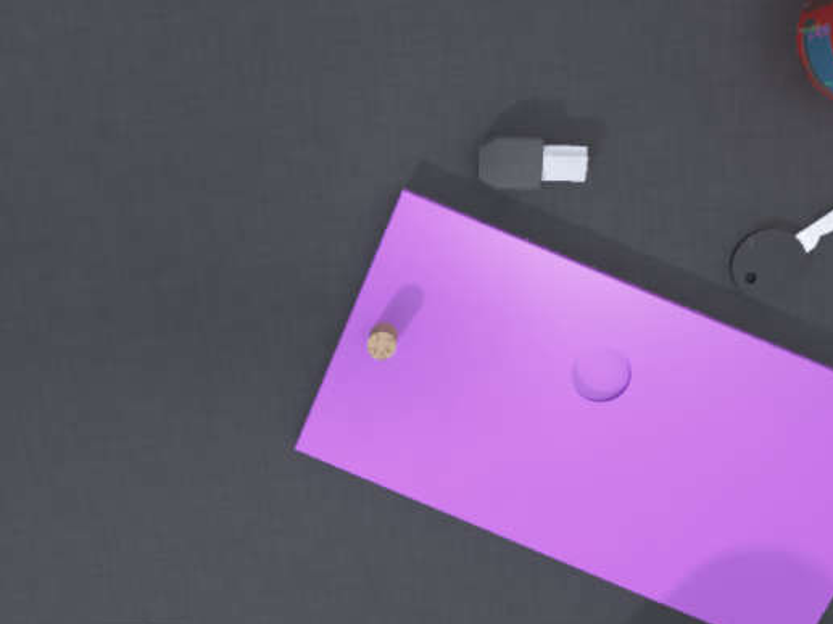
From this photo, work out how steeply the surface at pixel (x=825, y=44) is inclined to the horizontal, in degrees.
89

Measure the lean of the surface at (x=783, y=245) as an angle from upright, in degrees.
90

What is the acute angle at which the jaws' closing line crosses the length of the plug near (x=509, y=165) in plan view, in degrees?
1

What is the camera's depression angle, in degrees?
78

